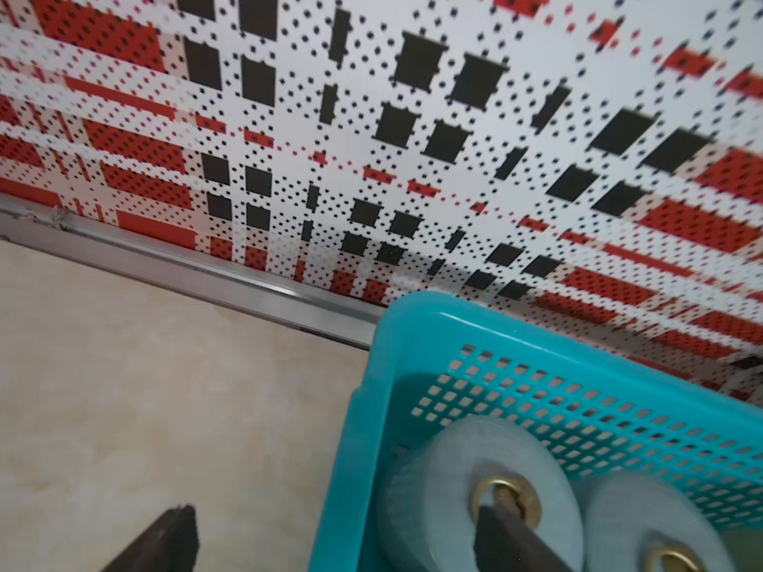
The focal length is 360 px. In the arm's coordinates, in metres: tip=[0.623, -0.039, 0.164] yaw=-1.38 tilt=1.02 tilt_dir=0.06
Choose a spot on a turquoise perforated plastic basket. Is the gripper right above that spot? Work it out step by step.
Turquoise perforated plastic basket: at (427, 325)
Spot straight below the gripper: (282, 541)
Offset right in the picture: about 0.059 m
Offset up in the picture: about 0.089 m
Picture right, in the arm's axes = (cos(yaw), sin(yaw)) = (cos(-1.38), sin(-1.38)) = (0.190, -0.982)
Picture up, in the arm's axes = (-sin(yaw), cos(yaw)) = (0.982, 0.190)
Move = offset right * picture right + offset up * picture up = 0.059 * (0.190, -0.982) + 0.089 * (0.982, 0.190) = (0.099, -0.041) m
Goal = tip + move = (0.623, -0.039) + (0.099, -0.041) = (0.722, -0.080) m
Length of the move = sqrt(0.099^2 + (-0.041)^2) = 0.107 m
Lined up (within 0.02 m)? 0.107 >= 0.02, so no
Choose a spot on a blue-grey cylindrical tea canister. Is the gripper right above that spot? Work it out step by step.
Blue-grey cylindrical tea canister: at (432, 506)
Spot straight below the gripper: (282, 541)
Offset right in the picture: about 0.054 m
Offset up in the picture: about 0.011 m
Picture right, in the arm's axes = (cos(yaw), sin(yaw)) = (cos(-1.38), sin(-1.38)) = (0.190, -0.982)
Picture up, in the arm's axes = (-sin(yaw), cos(yaw)) = (0.982, 0.190)
Move = offset right * picture right + offset up * picture up = 0.054 * (0.190, -0.982) + 0.011 * (0.982, 0.190) = (0.021, -0.051) m
Goal = tip + move = (0.623, -0.039) + (0.021, -0.051) = (0.644, -0.090) m
Length of the move = sqrt(0.021^2 + (-0.051)^2) = 0.055 m
Lined up (within 0.02 m)? 0.055 >= 0.02, so no
